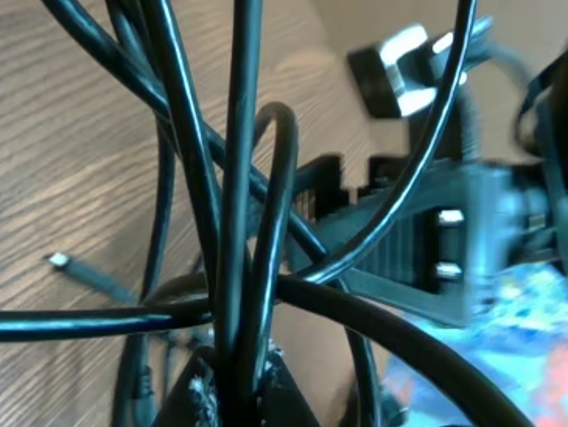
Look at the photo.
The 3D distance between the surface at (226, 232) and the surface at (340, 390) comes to 53.2 cm.
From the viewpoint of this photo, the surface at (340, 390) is 58.5 cm away.
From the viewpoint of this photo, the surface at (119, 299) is 35.2 cm away.
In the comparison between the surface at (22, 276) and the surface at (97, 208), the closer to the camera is the surface at (22, 276).
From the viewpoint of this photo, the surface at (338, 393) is 58.0 cm away.
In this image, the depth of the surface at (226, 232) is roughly 9.6 cm.
